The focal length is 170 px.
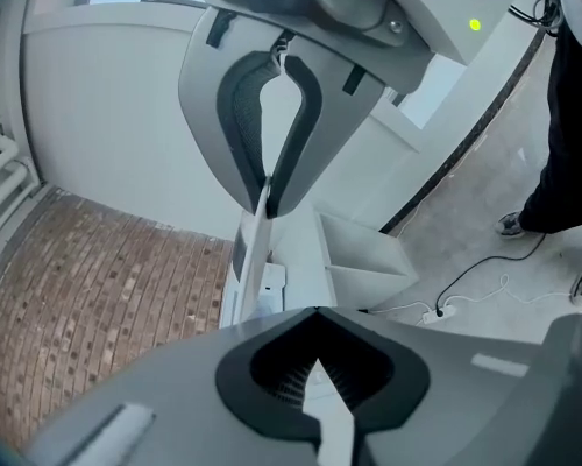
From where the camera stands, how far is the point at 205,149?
0.078 metres

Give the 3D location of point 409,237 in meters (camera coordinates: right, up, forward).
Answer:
(0.734, -0.031, 0.945)

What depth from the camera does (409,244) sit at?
93.2cm

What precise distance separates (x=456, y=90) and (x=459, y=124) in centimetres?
18.1

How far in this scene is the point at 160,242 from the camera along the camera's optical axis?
0.930 metres

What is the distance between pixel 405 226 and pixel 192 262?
4.294 ft

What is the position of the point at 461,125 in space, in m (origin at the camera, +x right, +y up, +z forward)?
(0.846, 0.558, 0.548)

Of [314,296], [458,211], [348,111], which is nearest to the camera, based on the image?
[348,111]

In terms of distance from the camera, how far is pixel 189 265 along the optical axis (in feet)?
3.071

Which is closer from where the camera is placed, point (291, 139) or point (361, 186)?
point (291, 139)

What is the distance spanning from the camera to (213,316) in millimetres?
822

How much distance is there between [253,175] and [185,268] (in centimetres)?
102.2

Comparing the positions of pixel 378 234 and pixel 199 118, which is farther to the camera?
pixel 378 234

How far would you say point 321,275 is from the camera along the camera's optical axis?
523 mm

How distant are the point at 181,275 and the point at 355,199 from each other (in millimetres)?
1022

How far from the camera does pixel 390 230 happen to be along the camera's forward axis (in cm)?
107.9

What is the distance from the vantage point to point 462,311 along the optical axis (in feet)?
1.795

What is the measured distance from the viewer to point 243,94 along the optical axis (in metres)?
0.080

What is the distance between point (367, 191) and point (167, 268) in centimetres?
114.5

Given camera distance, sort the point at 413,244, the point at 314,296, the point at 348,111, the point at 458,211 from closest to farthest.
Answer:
the point at 348,111 < the point at 314,296 < the point at 458,211 < the point at 413,244

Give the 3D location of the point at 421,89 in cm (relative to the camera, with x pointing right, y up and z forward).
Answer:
(60.0, 70.2, 54.6)

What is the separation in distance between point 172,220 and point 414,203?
4.936 feet

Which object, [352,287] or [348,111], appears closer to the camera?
[348,111]
